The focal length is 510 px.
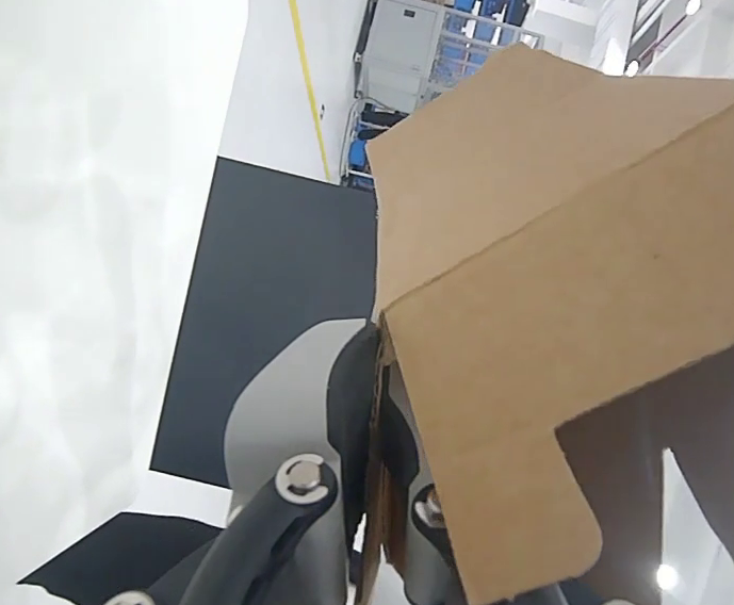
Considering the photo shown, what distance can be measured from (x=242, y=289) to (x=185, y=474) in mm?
438

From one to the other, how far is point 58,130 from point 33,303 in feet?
0.368

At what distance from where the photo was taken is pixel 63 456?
402 millimetres

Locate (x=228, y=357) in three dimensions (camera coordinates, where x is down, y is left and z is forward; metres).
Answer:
(0.122, 0.309, 1.134)

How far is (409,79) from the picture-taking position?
596.9 centimetres

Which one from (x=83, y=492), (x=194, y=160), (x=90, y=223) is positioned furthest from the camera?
(x=194, y=160)

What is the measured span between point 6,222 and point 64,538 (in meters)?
0.289

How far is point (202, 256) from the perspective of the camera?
115.4 cm

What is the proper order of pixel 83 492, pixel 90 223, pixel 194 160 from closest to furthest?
pixel 90 223 → pixel 83 492 → pixel 194 160

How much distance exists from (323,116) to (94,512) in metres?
4.660

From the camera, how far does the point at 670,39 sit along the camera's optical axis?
285.81 inches

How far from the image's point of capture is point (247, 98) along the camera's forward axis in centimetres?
271.8

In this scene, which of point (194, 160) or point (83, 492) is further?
point (194, 160)

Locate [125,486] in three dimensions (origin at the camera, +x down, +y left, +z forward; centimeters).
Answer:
(20.0, 26.6, 53.5)

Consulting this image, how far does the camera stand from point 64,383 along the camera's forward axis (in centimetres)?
38.9

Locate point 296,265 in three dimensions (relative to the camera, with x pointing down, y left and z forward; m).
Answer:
(-0.080, 0.156, 1.162)

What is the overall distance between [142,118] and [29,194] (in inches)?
5.80

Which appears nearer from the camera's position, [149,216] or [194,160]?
[149,216]

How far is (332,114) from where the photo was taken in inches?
207.37

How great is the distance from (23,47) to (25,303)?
0.491 feet

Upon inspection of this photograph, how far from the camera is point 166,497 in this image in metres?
2.767

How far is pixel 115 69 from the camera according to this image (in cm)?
38.4
